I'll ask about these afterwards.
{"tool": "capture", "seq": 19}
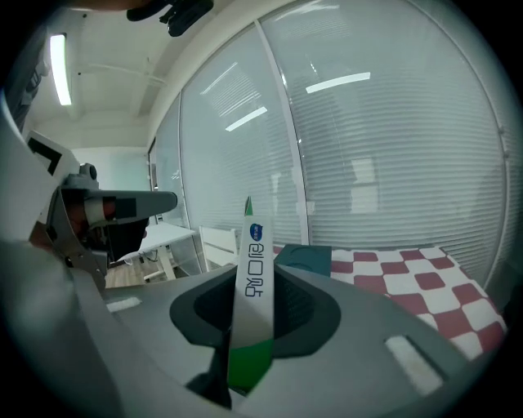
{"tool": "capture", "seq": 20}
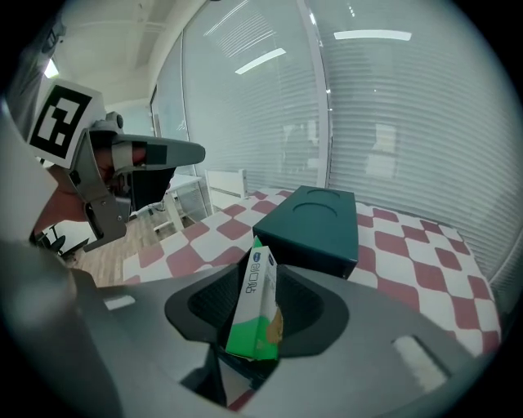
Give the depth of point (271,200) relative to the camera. 16.8 inches
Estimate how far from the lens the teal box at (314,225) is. 7.0 inches
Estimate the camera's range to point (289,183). 20.6 inches
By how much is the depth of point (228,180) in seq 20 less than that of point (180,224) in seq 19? 23.1 inches
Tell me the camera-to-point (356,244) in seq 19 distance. 15.7 inches
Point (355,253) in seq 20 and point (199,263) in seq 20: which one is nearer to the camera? point (355,253) in seq 20
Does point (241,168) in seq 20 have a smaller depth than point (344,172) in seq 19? no
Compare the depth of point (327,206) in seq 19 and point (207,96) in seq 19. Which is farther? point (207,96) in seq 19
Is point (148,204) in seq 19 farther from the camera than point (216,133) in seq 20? no
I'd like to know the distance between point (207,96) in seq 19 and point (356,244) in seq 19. 49.5 inches
